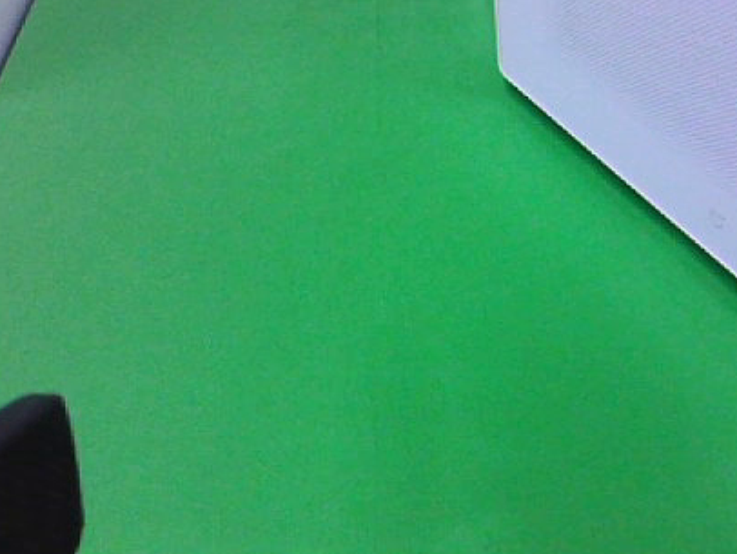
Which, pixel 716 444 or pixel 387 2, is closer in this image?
pixel 716 444

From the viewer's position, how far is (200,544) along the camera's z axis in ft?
1.311

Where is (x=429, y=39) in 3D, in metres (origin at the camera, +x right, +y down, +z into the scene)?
(0.041, -0.160, 0.592)

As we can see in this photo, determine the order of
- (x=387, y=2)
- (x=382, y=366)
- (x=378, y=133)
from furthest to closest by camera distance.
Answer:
(x=387, y=2), (x=378, y=133), (x=382, y=366)

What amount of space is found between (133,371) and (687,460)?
267mm

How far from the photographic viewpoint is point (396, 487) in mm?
398

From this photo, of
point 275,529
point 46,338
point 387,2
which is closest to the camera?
point 275,529

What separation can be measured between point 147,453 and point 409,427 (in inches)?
4.79

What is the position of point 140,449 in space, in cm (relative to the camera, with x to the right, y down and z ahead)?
(-10.5, 7.9, 43.4)

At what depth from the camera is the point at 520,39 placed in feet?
1.641

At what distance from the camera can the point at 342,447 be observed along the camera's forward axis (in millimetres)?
415

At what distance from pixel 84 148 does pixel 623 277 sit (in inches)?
13.46

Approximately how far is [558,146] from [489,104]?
0.187 feet

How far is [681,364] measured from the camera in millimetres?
411

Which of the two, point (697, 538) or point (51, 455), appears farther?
point (697, 538)

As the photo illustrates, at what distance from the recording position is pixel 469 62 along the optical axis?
0.571 meters

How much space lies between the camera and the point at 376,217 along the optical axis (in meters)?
0.501

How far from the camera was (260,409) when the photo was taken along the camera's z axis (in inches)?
17.17

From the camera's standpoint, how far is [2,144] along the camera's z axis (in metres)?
0.590

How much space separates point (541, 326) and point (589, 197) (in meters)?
0.090

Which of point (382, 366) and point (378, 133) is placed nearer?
point (382, 366)

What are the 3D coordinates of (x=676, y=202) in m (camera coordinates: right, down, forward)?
(0.156, -0.037, 0.443)

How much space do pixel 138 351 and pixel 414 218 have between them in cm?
15.9
